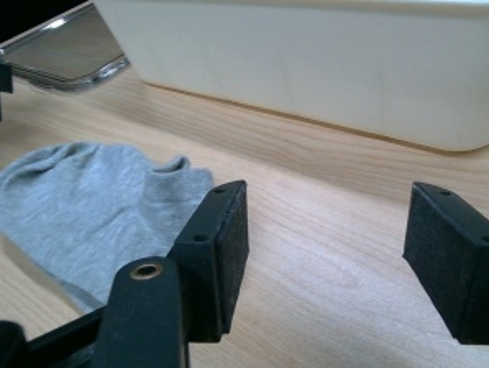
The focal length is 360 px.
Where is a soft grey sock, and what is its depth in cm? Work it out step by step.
Location: (94, 209)
Edges: (36, 262), (140, 153)
Span in pixels = √((140 - 36)² + (262 - 153)²) = 151 px
Actual span ≈ 7.6 cm
Depth = focal length × actual span / span in pixels = 360 × 7.6 / 151 = 18.1 cm
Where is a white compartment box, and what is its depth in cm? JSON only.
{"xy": [404, 69], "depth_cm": 15.8}
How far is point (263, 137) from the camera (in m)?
0.220
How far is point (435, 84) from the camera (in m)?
0.156
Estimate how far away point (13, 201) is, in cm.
19.9
